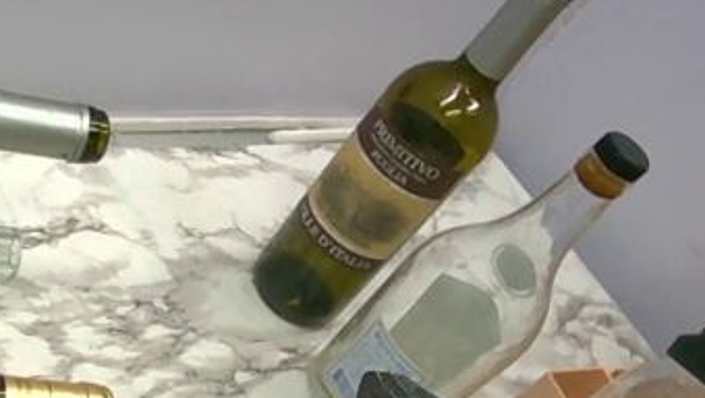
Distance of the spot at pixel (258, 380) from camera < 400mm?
no
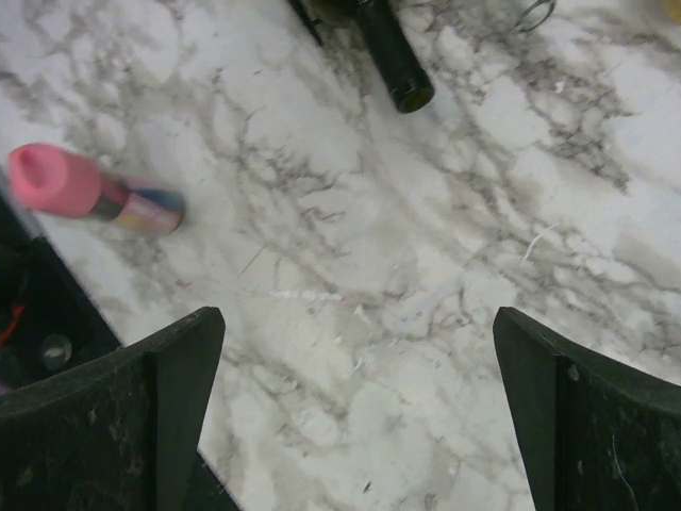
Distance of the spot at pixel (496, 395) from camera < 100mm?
no
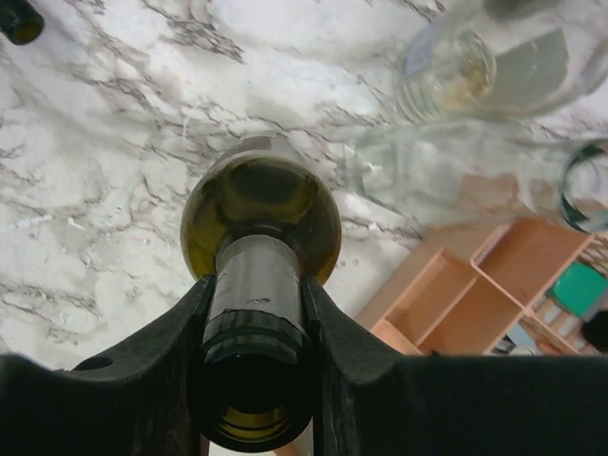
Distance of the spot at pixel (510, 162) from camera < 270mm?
yes
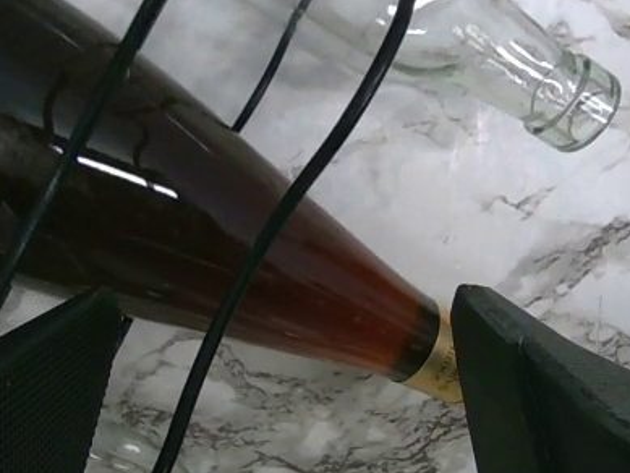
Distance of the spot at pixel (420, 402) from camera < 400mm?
yes
